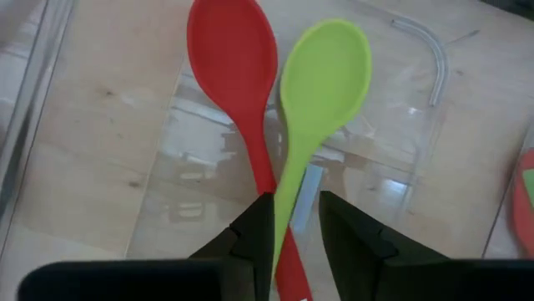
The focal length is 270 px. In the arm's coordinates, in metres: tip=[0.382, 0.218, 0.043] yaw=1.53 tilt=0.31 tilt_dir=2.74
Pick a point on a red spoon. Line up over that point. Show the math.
Red spoon: at (232, 58)
Where the gripper would land: (288, 193)
Gap right in the image ≈ -0.025 m
Gap up in the image ≈ 0.061 m
Image right, in the arm's axes = (cos(yaw), sin(yaw)) = (cos(1.53), sin(1.53)) = (0.041, 0.999)
Image up, in the arm's axes = (-sin(yaw), cos(yaw)) = (-0.999, 0.041)
Move = gap right × image right + gap up × image up = -0.025 × (0.041, 0.999) + 0.061 × (-0.999, 0.041) = (-0.062, -0.022) m
Goal = tip + move = (0.382, 0.218) + (-0.062, -0.022) = (0.320, 0.196) m
Length of the move = √((-0.062)² + (-0.022)²) = 0.066 m
Lined up to begin with (within 0.02 m)? 0.066 ≥ 0.02, so no
